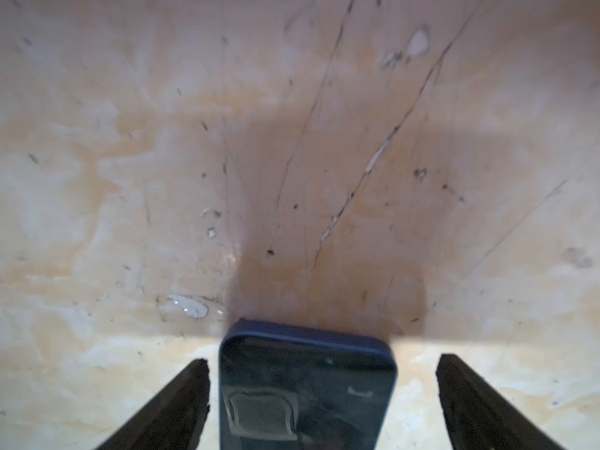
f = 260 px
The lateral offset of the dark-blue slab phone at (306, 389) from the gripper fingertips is 6 mm left.
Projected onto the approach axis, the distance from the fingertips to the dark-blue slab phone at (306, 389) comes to 8 mm.
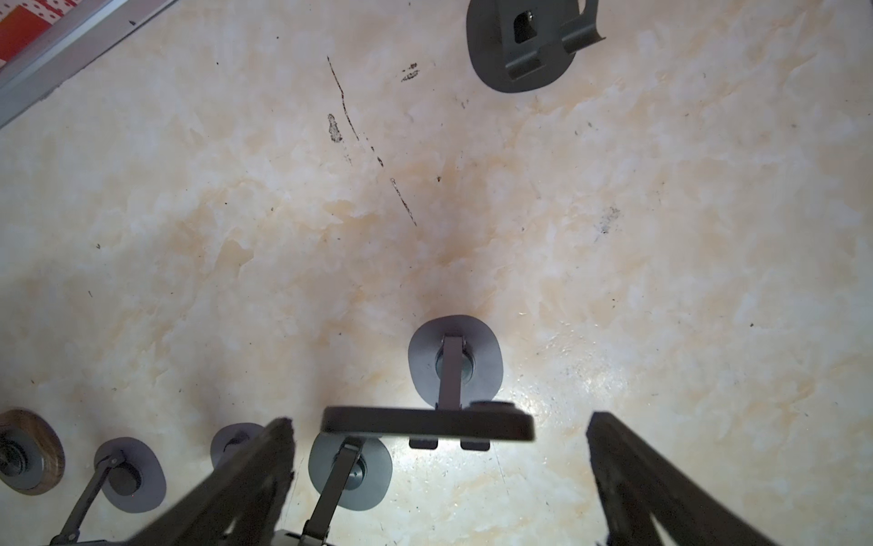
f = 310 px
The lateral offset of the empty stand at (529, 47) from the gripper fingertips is 57 mm right.
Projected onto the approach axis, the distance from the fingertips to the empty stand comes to 165 mm.
